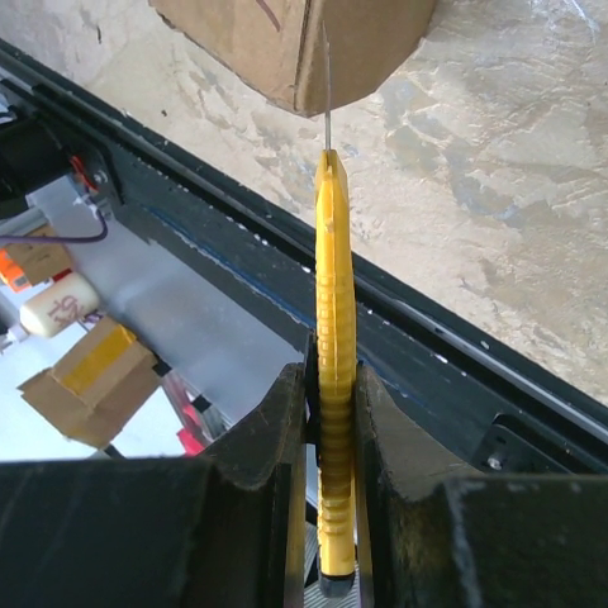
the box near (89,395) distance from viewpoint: 818 mm.
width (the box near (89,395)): 183 mm.
